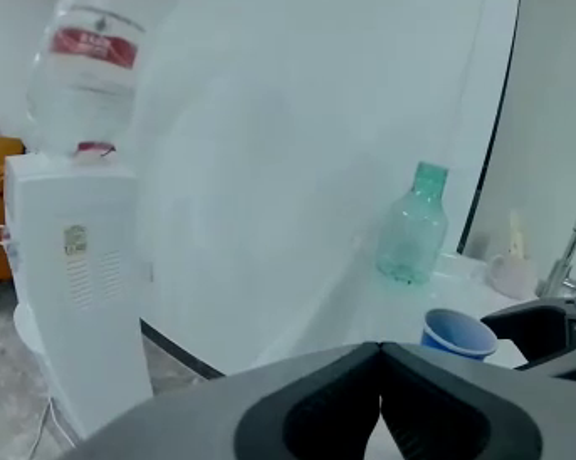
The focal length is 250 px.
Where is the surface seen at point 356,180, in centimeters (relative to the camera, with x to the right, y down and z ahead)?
(17.1, -12.8, 62.5)

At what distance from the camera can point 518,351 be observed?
246mm

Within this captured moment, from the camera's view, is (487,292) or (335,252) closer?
(487,292)

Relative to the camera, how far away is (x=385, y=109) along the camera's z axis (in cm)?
56.1

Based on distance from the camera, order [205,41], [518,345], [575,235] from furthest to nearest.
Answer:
[205,41] > [575,235] > [518,345]

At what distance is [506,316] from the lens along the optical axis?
194 mm

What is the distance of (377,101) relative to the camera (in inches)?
22.37

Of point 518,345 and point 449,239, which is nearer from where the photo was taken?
point 518,345

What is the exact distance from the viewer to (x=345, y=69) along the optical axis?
0.597 metres

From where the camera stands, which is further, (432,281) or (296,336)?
(432,281)

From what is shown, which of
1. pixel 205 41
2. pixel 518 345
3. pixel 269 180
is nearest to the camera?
pixel 518 345

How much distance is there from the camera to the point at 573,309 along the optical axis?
0.441 ft

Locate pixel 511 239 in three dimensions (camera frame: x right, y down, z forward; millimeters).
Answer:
(491, 26, 421)

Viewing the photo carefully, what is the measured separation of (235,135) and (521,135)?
86.5 cm

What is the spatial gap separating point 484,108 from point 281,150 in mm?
552

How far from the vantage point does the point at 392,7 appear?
19.92 inches

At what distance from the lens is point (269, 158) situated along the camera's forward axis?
743 millimetres

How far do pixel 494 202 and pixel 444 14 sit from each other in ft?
1.799

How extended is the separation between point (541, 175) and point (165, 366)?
1.620 metres

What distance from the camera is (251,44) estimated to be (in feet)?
2.404

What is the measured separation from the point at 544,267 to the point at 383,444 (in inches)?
30.76

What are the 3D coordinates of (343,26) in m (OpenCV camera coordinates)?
(0.113, -0.567, 0.581)

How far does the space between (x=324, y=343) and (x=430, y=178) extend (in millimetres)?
355
